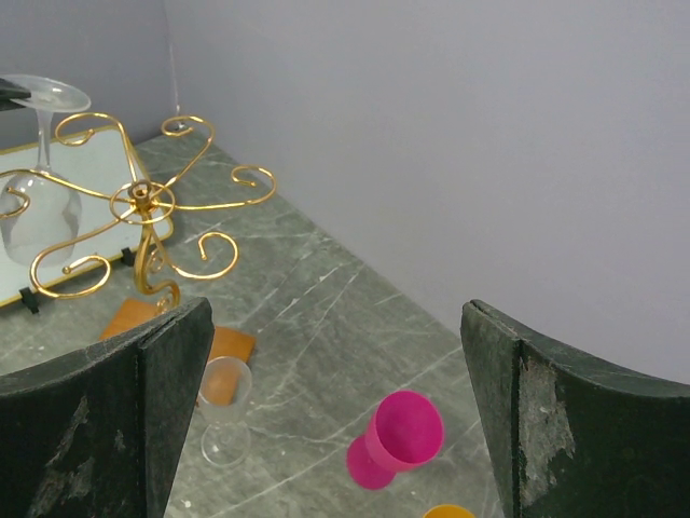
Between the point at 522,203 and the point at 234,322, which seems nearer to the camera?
the point at 522,203

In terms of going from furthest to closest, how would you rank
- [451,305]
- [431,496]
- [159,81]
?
[159,81], [451,305], [431,496]

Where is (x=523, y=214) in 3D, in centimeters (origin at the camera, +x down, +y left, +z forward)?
(-5.6, -22.7, 56.4)

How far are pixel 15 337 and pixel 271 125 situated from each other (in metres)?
0.529

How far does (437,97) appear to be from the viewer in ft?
1.832

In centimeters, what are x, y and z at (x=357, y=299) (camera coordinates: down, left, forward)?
(7.9, -0.8, 77.7)

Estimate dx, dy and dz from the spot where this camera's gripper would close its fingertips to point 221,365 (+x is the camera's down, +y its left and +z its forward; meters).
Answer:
(0.096, 0.133, 0.287)

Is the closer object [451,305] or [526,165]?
[526,165]

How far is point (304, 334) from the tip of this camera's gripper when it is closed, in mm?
576

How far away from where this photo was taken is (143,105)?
0.897 meters

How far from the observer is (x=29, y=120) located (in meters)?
0.735

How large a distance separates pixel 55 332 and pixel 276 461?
0.376 m

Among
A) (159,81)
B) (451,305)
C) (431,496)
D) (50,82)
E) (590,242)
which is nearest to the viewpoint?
(50,82)

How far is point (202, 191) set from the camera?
857 millimetres

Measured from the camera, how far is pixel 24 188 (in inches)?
14.71

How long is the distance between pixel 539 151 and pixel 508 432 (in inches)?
18.60

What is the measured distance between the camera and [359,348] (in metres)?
0.716

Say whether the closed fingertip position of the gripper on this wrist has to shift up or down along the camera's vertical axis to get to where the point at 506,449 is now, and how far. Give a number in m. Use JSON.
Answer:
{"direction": "down", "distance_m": 0.033}

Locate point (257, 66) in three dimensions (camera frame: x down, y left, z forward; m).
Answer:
(-0.333, 0.169, 0.741)

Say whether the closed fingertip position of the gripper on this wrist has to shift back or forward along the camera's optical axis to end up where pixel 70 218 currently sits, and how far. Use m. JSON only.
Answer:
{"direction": "forward", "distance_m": 0.281}

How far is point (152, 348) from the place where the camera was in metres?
0.100

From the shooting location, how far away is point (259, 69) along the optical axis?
0.744 metres

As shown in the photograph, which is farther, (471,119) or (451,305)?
(451,305)

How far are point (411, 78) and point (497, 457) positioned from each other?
0.542 metres

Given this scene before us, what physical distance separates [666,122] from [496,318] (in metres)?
0.425

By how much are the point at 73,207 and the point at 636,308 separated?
2.170 feet

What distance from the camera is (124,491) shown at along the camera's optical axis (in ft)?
0.291
